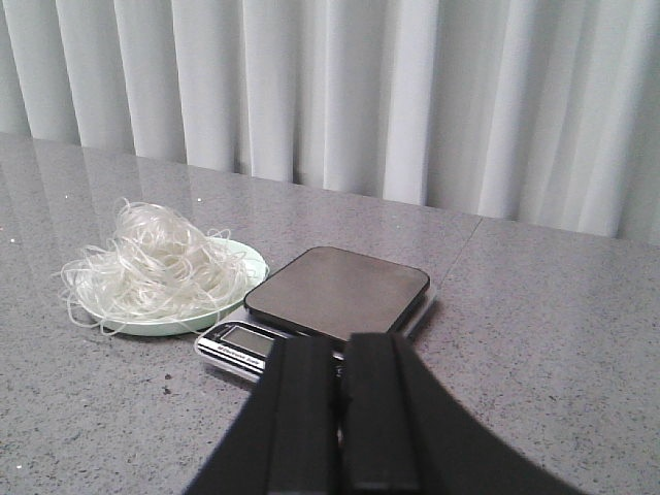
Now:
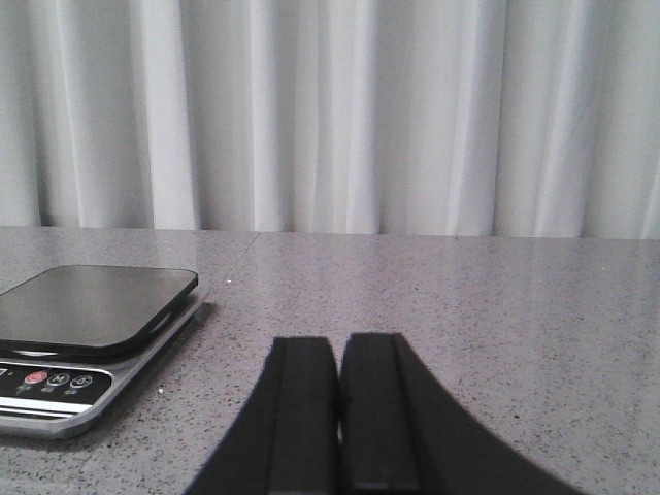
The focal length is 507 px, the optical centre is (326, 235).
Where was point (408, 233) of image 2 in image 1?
[652, 241]
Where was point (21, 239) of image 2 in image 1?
[279, 196]
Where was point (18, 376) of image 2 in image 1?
hidden
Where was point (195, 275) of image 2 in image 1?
[427, 277]
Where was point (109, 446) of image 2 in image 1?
hidden
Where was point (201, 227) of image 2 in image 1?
[426, 202]
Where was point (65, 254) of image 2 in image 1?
[313, 218]
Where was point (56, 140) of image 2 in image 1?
[312, 110]
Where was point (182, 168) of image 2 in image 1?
[417, 147]
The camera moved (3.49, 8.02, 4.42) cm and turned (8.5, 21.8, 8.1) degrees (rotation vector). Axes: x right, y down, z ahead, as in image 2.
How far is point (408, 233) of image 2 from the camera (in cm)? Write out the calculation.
Same point in image 1: (652, 241)
Lens distortion: small
Corrected for the turn = (652, 241) rotated by (-8.5, -21.8, -8.1) degrees = (428, 284)
Disparity in y = 284 − 233 = 51 px
Pixels from centre = 284 − 235 = 49 px
Depth = (focal length × move down − pixels from centre × move ahead) ÷ disparity = (507 × 8.02 − 49 × 4.42) ÷ 51 = (4066.14 − 216.58) ÷ 51 = 3849.56 ÷ 51 = 75.5 cm
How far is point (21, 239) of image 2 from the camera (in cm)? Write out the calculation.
Same point in image 1: (279, 196)
Lens distortion: small
Corrected for the turn = (279, 196) rotated by (-8.5, -21.8, -8.1) degrees = (67, 295)
Disparity in y = 295 − 239 = 56 px
Pixels from centre = 295 − 235 = 60 px
Depth = (focal length × move down − pixels from centre × move ahead) ÷ disparity = (507 × 8.02 − 60 × 4.42) ÷ 56 = (4066.14 − 265.2) ÷ 56 = 3800.94 ÷ 56 = 67.9 cm
